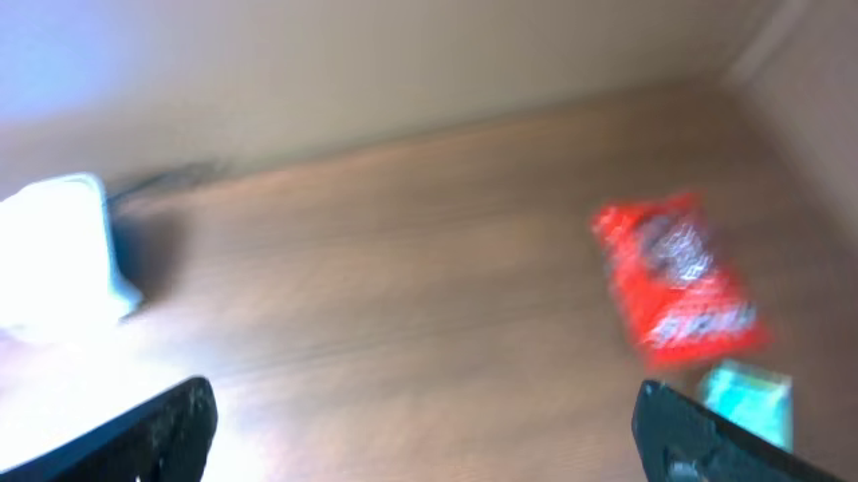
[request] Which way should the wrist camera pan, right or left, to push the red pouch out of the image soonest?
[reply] left
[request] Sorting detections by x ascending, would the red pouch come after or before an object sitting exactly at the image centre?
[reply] after
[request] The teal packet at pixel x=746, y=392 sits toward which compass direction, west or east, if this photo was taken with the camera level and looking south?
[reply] west
